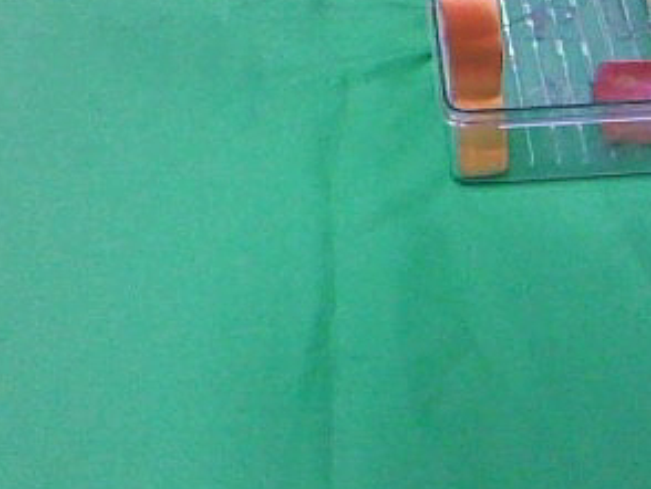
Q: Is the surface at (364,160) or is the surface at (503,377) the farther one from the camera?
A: surface at (364,160)
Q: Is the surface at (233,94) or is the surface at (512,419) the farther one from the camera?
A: surface at (233,94)
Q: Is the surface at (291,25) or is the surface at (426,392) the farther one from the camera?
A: surface at (291,25)
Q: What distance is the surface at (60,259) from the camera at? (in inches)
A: 17.1
